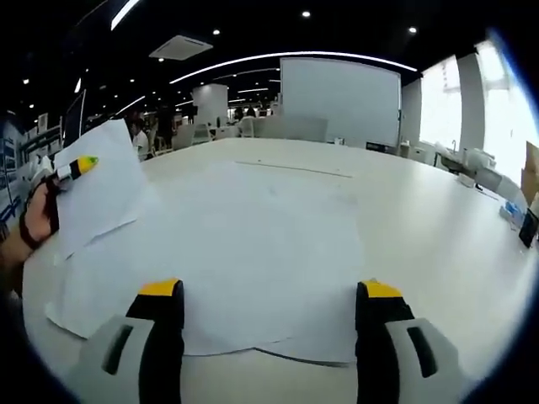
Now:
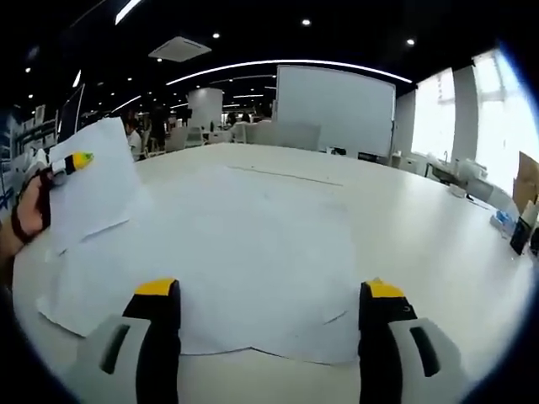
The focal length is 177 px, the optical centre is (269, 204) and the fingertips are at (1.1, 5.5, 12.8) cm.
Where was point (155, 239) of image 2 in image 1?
[163, 237]
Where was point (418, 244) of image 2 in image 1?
[426, 235]
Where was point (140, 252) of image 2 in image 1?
[147, 252]
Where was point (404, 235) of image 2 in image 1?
[412, 225]
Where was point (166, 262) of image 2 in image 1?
[172, 260]
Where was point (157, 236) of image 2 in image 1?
[166, 234]
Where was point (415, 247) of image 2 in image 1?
[423, 237]
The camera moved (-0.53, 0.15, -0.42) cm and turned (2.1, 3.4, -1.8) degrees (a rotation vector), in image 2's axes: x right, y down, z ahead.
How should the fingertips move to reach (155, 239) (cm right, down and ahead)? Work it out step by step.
Match in image 1: (163, 237)
Lens distortion: too large to triangulate
Estimated depth ≈ 16.4 cm
Right of the camera ≈ -12.7 cm
Down from the camera ≈ 3.9 cm
From the fingertips = (right, down, depth) - fingertips = (-12.7, 3.9, 16.4) - (1.1, 5.5, 12.8) = (-13.8, -1.6, 3.6) cm
If I closed now, would that point be between the fingertips? no
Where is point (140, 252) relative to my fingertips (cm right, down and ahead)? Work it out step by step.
Match in image 1: (147, 252)
Lens distortion: too large to triangulate
Estimated depth ≈ 14.0 cm
Right of the camera ≈ -13.2 cm
Down from the camera ≈ 5.0 cm
From the fingertips = (right, down, depth) - fingertips = (-13.2, 5.0, 14.0) - (1.1, 5.5, 12.8) = (-14.3, -0.5, 1.2) cm
If I closed now, would that point be between the fingertips? no
